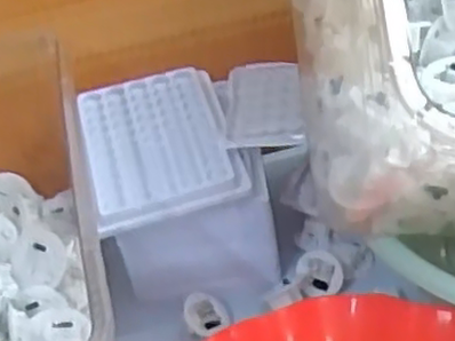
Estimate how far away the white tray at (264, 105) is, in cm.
50.7
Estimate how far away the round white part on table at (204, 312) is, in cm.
50.0
